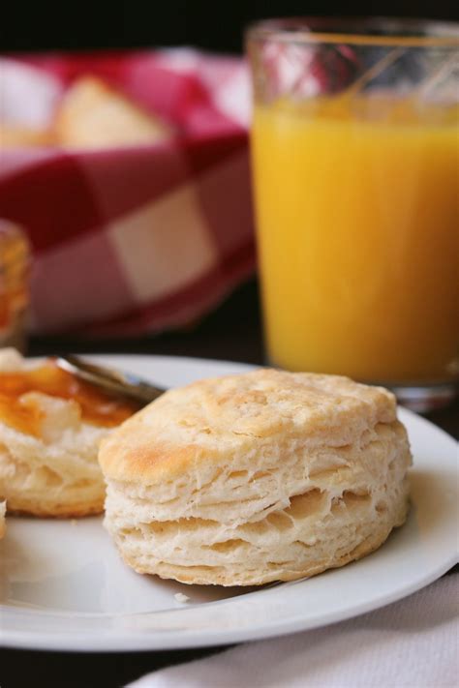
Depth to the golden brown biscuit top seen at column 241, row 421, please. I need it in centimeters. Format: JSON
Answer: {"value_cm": 33.1}
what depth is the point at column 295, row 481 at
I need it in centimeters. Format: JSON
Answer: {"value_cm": 32.5}
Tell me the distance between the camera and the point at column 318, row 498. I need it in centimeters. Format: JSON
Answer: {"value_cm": 32.9}
